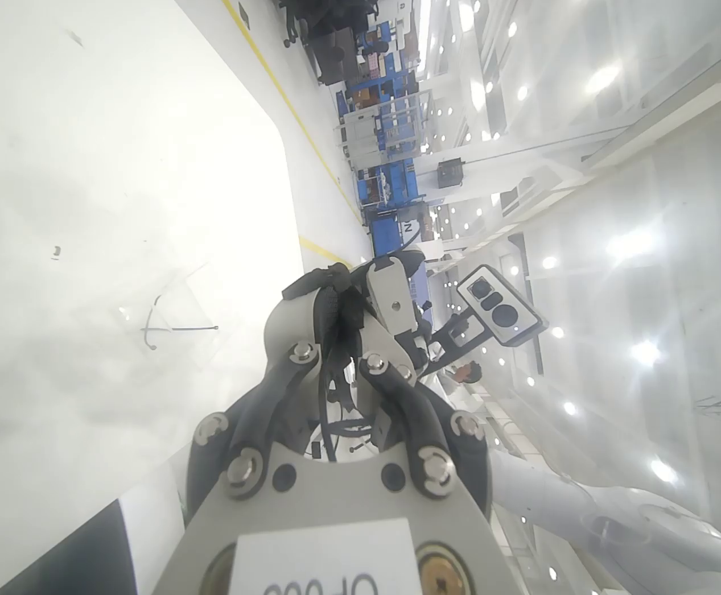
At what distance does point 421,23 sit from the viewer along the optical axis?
16.255 ft

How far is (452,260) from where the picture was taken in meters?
7.036

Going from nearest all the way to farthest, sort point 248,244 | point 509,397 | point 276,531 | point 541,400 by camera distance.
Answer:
point 276,531
point 248,244
point 541,400
point 509,397

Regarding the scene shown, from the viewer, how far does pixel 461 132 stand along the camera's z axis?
5.830m

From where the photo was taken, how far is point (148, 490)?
51.3 centimetres

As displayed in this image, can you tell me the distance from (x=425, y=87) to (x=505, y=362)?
20.965 ft

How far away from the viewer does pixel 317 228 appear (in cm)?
299.4

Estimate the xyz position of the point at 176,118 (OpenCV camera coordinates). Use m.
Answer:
(-0.245, -0.239, 0.323)

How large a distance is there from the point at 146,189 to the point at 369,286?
29.9 centimetres

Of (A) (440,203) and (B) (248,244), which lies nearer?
(B) (248,244)

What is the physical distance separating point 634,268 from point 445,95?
467.8cm

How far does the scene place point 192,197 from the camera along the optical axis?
33.4cm

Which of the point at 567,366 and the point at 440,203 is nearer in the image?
the point at 567,366

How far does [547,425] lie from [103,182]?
6.945 metres

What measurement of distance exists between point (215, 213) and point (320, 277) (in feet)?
1.125

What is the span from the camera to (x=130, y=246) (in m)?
0.244

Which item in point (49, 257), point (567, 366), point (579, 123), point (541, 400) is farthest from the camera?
point (541, 400)

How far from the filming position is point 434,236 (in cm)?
691.6

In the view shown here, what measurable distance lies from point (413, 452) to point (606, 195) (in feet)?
19.272

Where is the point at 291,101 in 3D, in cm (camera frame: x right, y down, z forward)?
(-75.1, -209.2, 266.6)

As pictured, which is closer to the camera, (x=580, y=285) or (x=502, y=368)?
(x=580, y=285)

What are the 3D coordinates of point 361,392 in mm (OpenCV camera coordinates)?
(0, 35, 95)

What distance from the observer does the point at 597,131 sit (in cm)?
405.2
